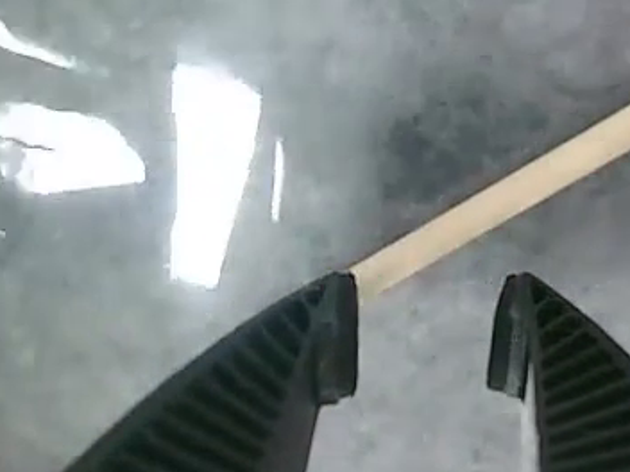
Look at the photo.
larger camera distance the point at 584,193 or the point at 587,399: The point at 584,193.
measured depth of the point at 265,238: 13.1 cm.
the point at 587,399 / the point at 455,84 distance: 4.8 cm.
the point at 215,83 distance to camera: 12.2 cm.
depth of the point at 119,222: 13.4 cm.
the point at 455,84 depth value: 11.7 cm.
